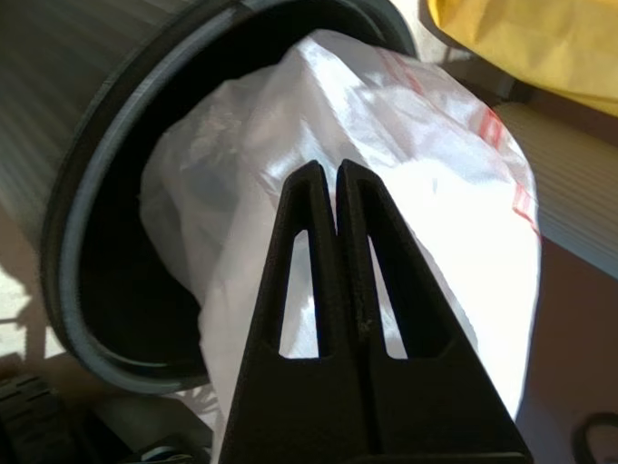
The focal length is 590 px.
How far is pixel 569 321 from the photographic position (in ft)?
3.389

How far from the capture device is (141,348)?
0.356m

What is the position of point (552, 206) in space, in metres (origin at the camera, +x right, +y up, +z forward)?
(0.320, 0.035, 0.811)

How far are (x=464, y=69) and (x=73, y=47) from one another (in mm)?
810

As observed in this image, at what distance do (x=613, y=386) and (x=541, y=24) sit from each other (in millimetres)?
642

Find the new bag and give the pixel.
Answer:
[387,146]

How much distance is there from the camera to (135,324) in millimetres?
376

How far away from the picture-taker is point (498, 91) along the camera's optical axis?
1.042 m

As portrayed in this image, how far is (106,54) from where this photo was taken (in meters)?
0.251

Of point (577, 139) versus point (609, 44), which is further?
point (577, 139)

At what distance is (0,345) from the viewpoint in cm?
60.1

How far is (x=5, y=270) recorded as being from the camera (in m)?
0.558

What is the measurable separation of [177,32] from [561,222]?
70.0 centimetres

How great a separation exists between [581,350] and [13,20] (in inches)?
39.36

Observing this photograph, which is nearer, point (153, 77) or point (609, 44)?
point (153, 77)

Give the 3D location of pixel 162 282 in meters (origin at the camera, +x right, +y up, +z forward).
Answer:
(-0.107, -0.036, 0.425)

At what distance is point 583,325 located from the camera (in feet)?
3.346
